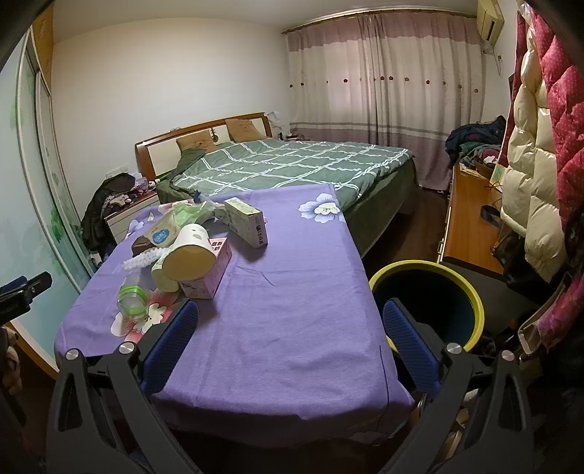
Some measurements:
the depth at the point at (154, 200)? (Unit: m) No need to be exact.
1.85 m

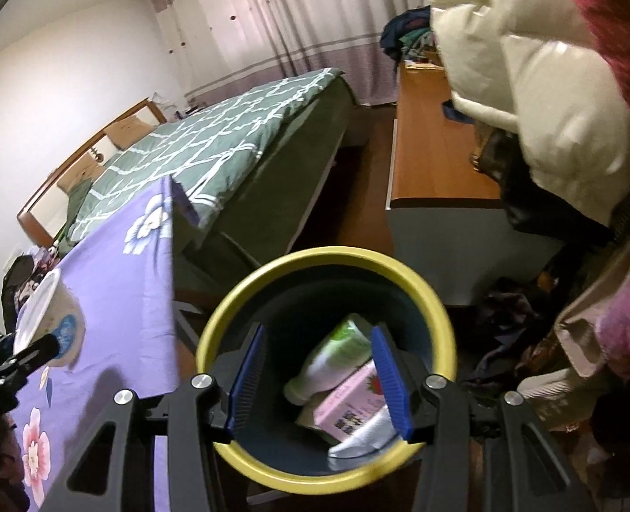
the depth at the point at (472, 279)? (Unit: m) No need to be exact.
0.59 m

